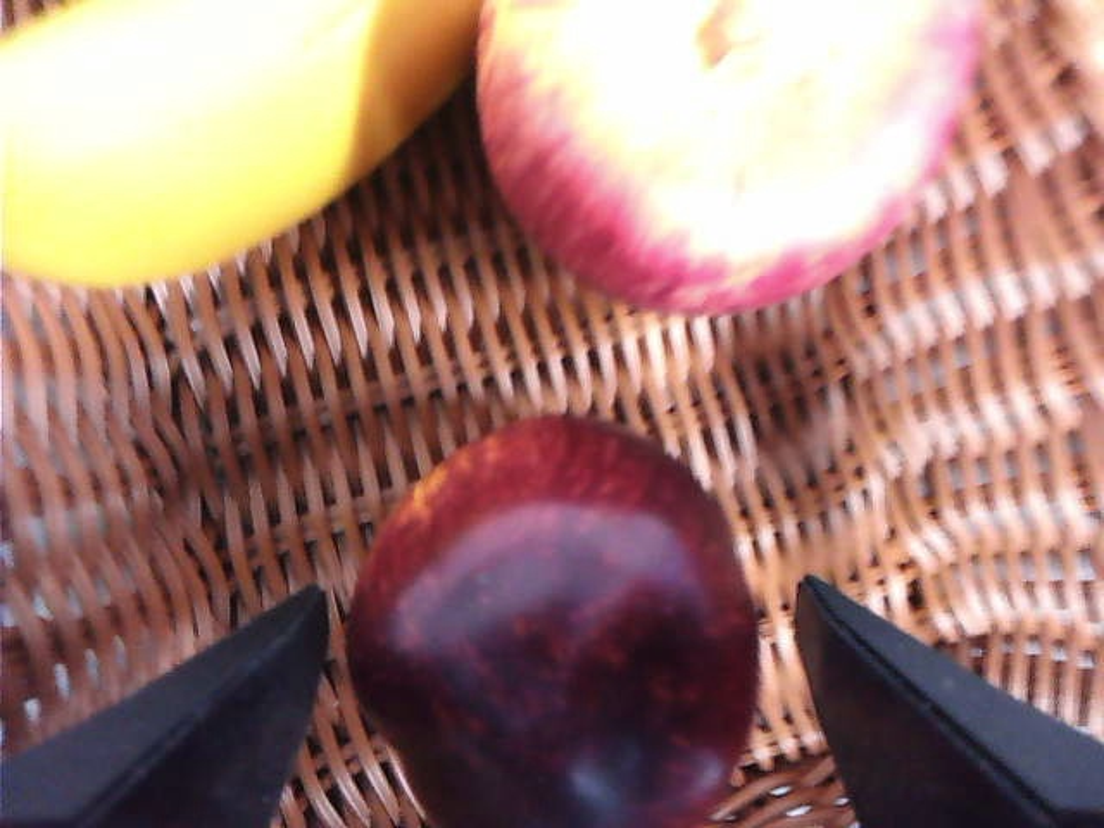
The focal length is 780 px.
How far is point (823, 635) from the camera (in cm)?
10.9
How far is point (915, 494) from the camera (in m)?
0.159
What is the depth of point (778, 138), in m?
0.099
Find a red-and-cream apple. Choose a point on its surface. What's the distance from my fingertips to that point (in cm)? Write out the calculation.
Where the fingertips would meet: pixel (571, 603), depth: about 12.3 cm
Red-and-cream apple: pixel (725, 138), depth: about 9.9 cm
Ahead = object depth - fingertip depth = 9.9 - 12.3 = -2.4 cm
Right of the fingertips: about 1.9 cm
Down from the fingertips: about -6.4 cm
Total distance = sqrt(ahead^2 + right^2 + down^2) = sqrt((-2.4)^2 + 1.9^2 + (-6.4)^2) = 7.1 cm
